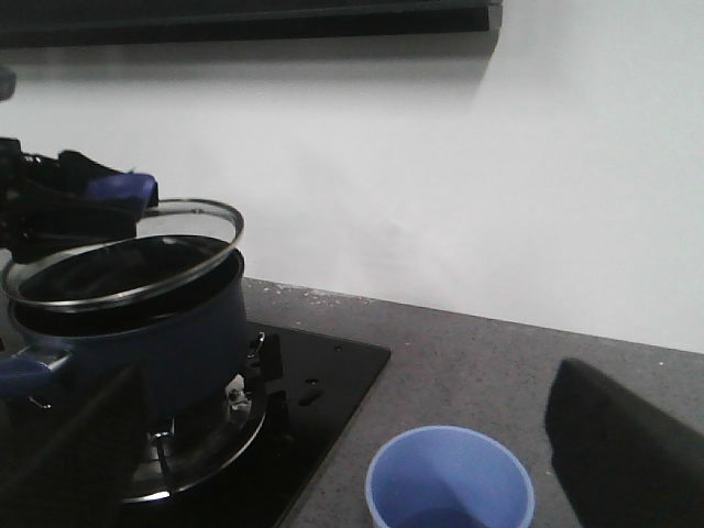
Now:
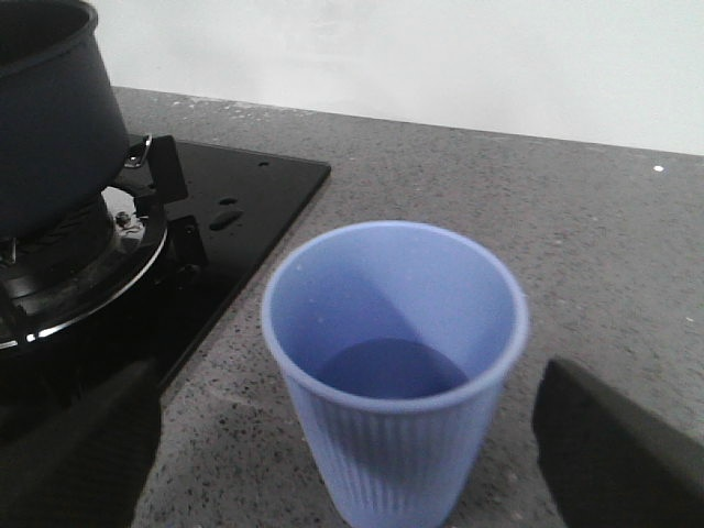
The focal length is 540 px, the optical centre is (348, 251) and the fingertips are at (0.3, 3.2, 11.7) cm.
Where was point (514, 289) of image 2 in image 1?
[525, 482]
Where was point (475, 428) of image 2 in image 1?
out of view
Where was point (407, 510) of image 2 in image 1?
out of view
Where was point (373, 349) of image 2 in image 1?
[432, 516]
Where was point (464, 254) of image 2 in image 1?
[492, 453]
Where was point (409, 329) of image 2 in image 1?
[458, 503]
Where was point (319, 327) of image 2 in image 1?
[396, 498]
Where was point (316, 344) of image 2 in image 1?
[394, 510]
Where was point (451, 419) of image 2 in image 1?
out of view
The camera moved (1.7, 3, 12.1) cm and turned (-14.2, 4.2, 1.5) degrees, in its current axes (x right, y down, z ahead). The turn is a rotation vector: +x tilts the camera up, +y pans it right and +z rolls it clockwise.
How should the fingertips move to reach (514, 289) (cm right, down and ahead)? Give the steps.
Same point in image 1: (525, 482)
Lens distortion: too large to triangulate
Depth ≈ 17.4 cm
Right of the camera = (x − centre x) × depth ÷ focal length = (514 − 348) × 17.4 ÷ 540 = 5.3 cm
Down from the camera = (y − centre y) × depth ÷ focal length = (289 − 251) × 17.4 ÷ 540 = 1.2 cm
From the fingertips = (right, down, depth) − fingertips = (5.3, 1.2, 17.4) − (0.3, 3.2, 11.7) = (5.0, -2.0, 5.7) cm
Is that point where the fingertips would close? no
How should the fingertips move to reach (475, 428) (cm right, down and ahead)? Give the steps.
Same point in image 1: out of view, so can't triangulate
Depth ≈ 16.7 cm
Right of the camera = (x − centre x) × depth ÷ focal length = (475 − 348) × 16.7 ÷ 540 = 3.9 cm
Down from the camera = (y − centre y) × depth ÷ focal length = (428 − 251) × 16.7 ÷ 540 = 5.5 cm
From the fingertips = (right, down, depth) − fingertips = (3.9, 5.5, 16.7) − (0.3, 3.2, 11.7) = (3.6, 2.3, 5.0) cm
Is that point where the fingertips would close? no
